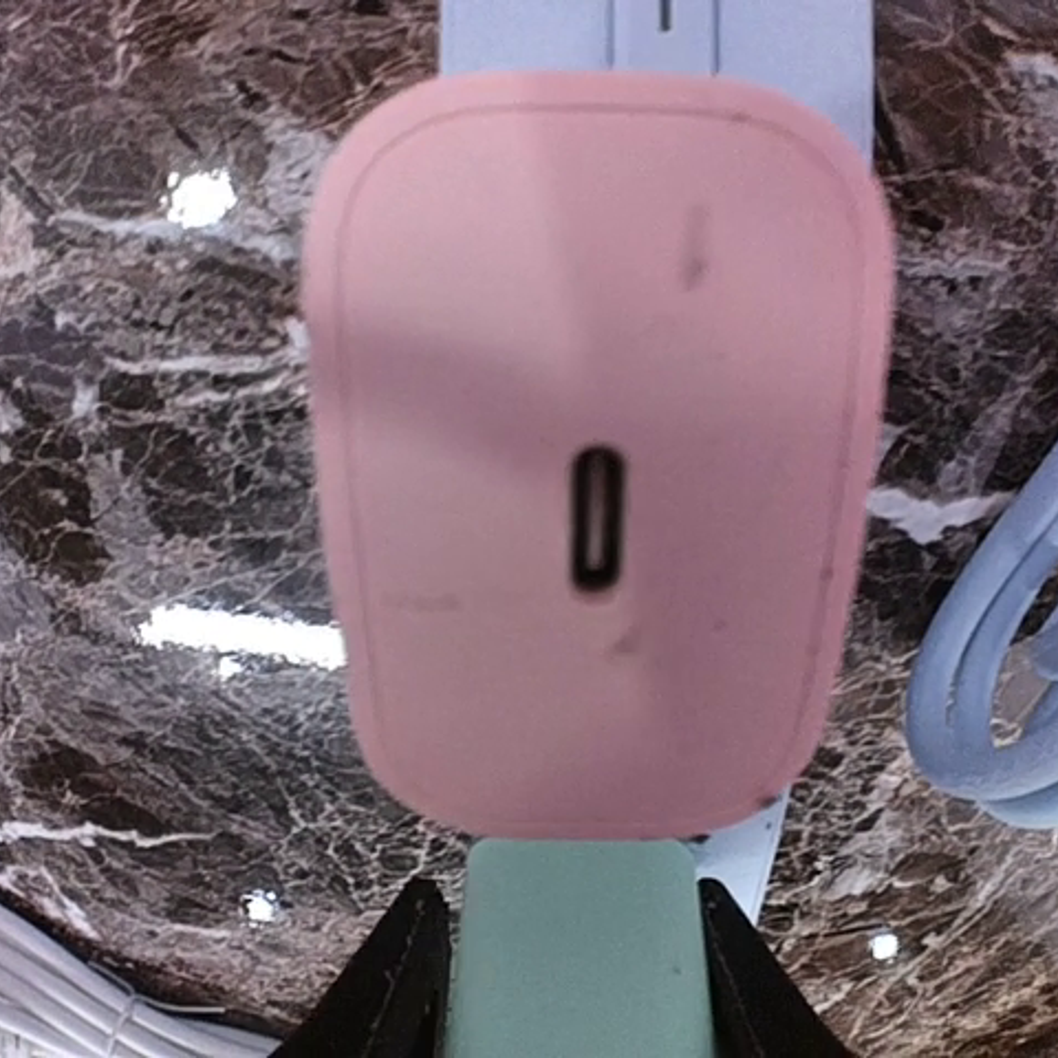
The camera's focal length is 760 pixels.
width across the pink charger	2.7 centimetres
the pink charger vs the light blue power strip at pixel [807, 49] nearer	The pink charger
